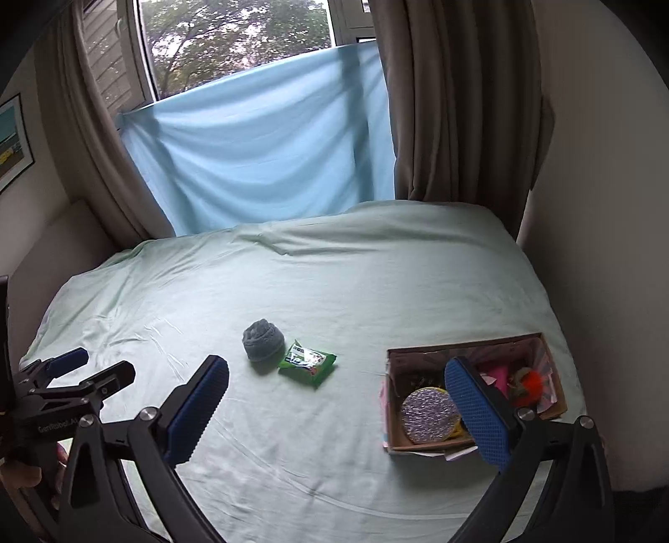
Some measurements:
- What depth does the camera see pixel <307, 209> at? Give it in cm. A rough figure will do. Don't use digits.
- One hundred twelve centimetres
- What's the depth to pixel <325, 312>? Give it in cm. A rough figure will do. Don't use digits.
- Sixty centimetres
- Pixel <307, 209> is how far from pixel <290, 410>? Give it in cm. A rough figure will do. Don't use digits.
- Eighty-nine centimetres
- How much distance separates the camera from pixel <487, 136>? Give it in cm. A rough figure will do. Don't use digits.
- Sixty-six centimetres
